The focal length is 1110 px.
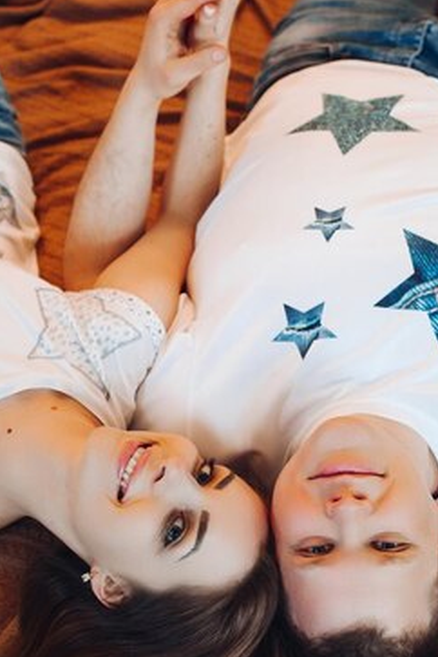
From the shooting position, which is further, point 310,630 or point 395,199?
point 395,199

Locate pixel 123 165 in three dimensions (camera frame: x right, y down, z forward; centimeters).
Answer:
(-11, -19, 132)

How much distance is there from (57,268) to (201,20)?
35cm

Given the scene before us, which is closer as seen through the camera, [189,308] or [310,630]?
[310,630]

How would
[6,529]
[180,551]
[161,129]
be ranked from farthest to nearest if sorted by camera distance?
1. [161,129]
2. [6,529]
3. [180,551]

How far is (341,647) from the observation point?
102 centimetres

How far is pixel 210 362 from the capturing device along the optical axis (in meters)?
1.19

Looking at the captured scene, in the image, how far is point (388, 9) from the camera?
148 cm

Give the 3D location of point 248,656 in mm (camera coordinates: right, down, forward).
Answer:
(28, 313, 1057)

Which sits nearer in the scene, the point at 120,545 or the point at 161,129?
the point at 120,545

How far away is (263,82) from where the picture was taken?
4.87 ft

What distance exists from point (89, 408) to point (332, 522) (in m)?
0.29

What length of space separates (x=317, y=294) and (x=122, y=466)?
307 millimetres

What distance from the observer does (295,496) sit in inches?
41.4

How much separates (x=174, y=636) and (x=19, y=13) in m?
1.02

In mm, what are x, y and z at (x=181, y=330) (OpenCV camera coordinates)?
(-41, 2, 1210)

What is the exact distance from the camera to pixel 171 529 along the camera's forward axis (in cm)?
100

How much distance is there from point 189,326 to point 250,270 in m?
0.09

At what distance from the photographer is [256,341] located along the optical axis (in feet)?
3.89

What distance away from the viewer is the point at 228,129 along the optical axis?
5.14 feet

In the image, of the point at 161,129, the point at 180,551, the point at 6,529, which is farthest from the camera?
the point at 161,129

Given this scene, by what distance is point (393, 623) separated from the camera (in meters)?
1.00

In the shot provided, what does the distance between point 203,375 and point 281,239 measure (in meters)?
0.17
